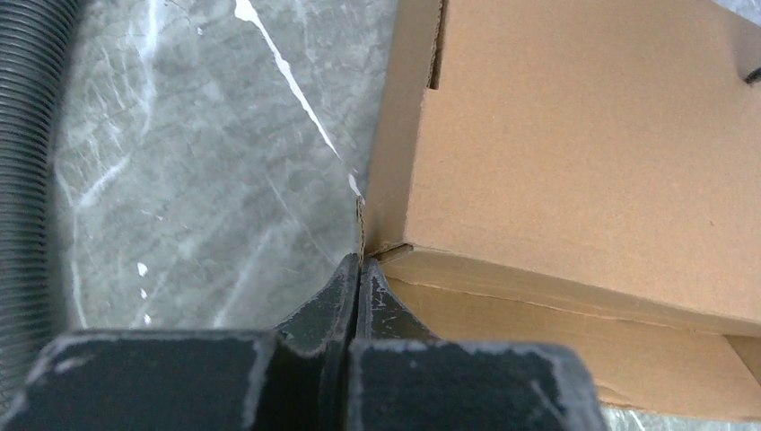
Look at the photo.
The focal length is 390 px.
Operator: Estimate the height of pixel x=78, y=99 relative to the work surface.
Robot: 0.0 cm
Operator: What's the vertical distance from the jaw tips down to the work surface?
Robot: 4.0 cm
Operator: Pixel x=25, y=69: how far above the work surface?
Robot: 1.9 cm
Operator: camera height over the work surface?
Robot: 18.4 cm
